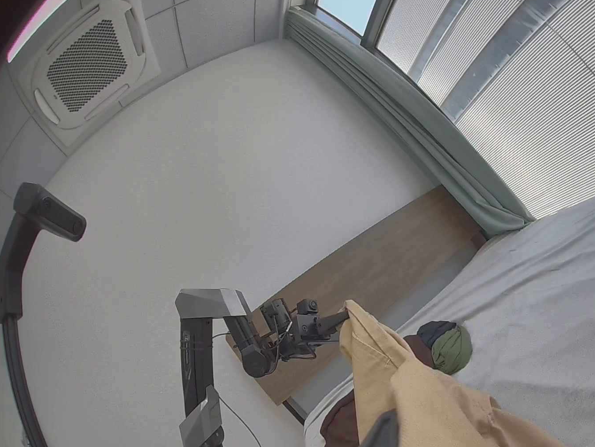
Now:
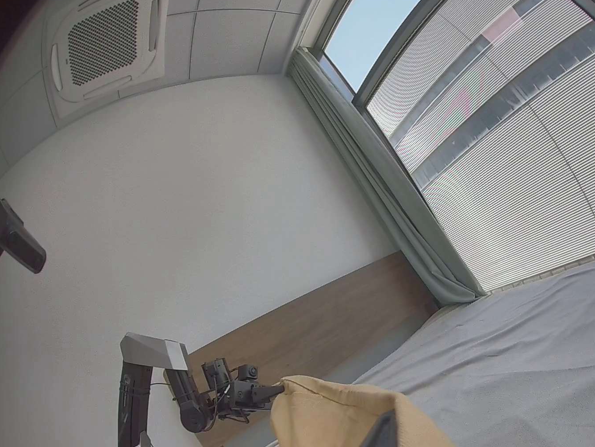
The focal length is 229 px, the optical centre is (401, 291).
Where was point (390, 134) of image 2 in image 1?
[409, 70]
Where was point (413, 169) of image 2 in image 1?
[440, 103]
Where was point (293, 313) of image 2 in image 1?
[343, 259]
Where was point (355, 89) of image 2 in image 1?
[360, 33]
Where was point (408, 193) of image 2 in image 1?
[440, 123]
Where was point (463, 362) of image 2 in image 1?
[524, 280]
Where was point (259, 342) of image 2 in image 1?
[313, 292]
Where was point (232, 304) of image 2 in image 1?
[281, 261]
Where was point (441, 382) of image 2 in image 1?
[504, 301]
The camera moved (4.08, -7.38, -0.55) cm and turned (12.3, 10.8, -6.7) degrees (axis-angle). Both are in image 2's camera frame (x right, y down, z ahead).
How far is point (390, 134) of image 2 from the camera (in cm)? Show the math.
In image 1: (409, 70)
Lens distortion: too large to triangulate
Estimated depth ≈ 136.7 cm
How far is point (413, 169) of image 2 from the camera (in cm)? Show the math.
In image 1: (440, 103)
Lens distortion: too large to triangulate
Estimated depth ≈ 136.0 cm
